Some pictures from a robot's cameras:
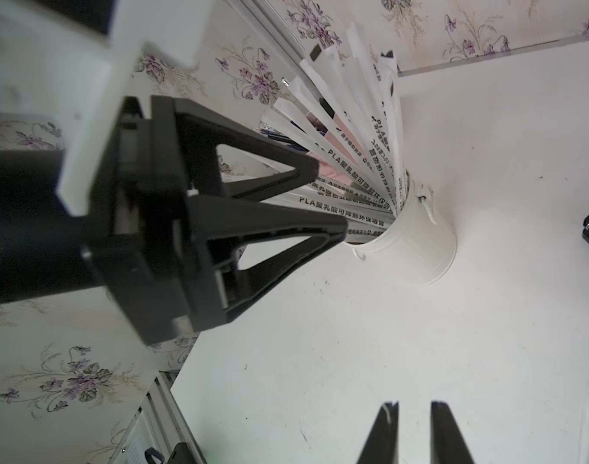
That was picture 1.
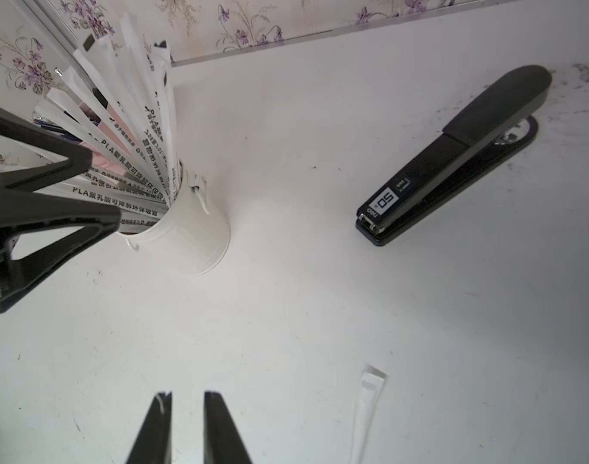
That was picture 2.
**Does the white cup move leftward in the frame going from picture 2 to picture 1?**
No

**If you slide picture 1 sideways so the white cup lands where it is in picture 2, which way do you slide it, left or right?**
Left

